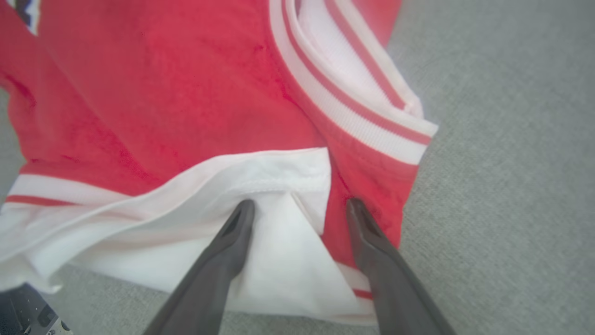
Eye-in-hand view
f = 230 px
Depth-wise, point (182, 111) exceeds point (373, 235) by 0.03 metres.
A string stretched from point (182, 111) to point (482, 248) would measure 0.15 metres.
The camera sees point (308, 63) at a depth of 0.10 metres.
